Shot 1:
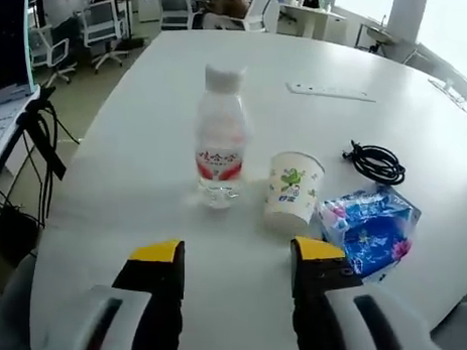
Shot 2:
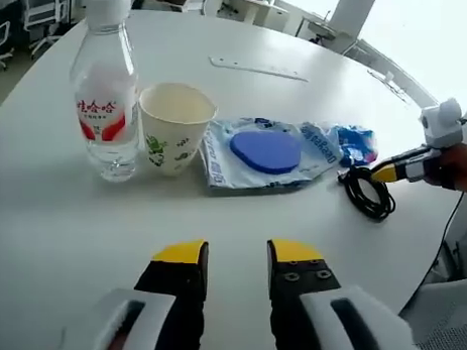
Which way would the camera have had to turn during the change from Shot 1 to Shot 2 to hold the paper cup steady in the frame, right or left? left
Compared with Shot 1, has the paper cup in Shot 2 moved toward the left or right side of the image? left
